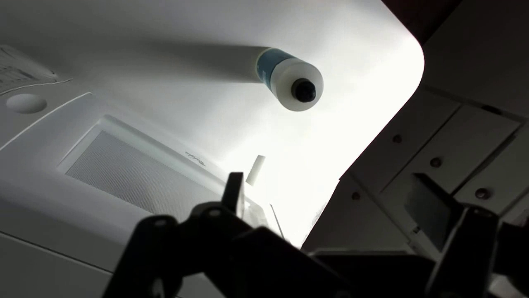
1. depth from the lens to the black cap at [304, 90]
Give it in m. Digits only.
0.356
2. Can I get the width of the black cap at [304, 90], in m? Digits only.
0.032
